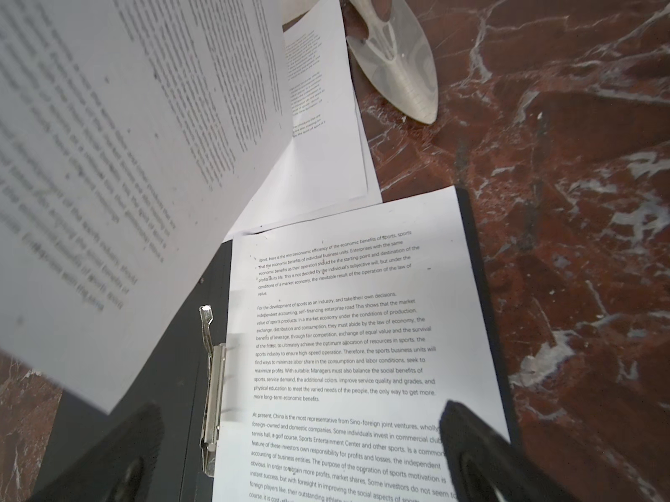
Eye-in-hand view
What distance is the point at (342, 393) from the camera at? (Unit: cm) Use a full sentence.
The depth of the point at (342, 393) is 21.3 cm.
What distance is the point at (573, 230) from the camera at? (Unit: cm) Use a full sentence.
The depth of the point at (573, 230) is 20.5 cm.
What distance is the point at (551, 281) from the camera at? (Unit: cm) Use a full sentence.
The depth of the point at (551, 281) is 19.8 cm.
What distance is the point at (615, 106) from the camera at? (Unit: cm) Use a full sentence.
The depth of the point at (615, 106) is 22.3 cm.
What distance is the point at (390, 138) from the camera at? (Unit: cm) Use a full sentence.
The depth of the point at (390, 138) is 28.0 cm.
